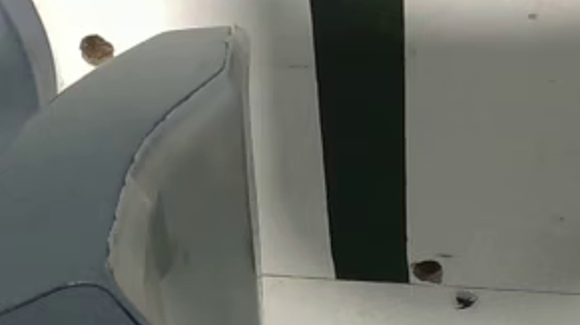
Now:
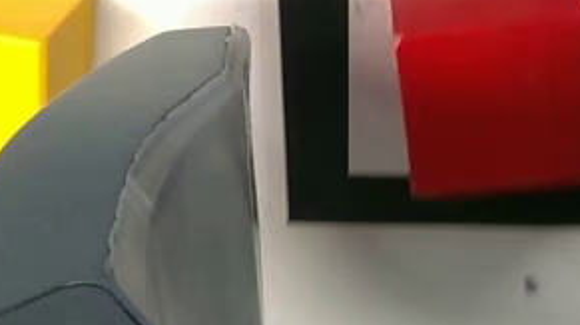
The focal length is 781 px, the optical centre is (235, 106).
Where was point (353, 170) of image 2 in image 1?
out of view
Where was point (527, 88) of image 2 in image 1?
out of view
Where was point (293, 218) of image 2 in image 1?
out of view
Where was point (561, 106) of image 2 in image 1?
out of view
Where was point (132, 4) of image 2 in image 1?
out of view
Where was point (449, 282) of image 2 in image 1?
out of view
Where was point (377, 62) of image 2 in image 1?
out of view
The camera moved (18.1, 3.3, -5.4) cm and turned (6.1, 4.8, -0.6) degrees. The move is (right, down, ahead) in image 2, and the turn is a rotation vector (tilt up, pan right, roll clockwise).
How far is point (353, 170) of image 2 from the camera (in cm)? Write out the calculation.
Match in image 1: out of view, so can't triangulate
Estimated depth ≈ 22.5 cm
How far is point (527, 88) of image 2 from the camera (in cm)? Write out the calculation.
Match in image 1: out of view, so can't triangulate
Estimated depth ≈ 16.4 cm
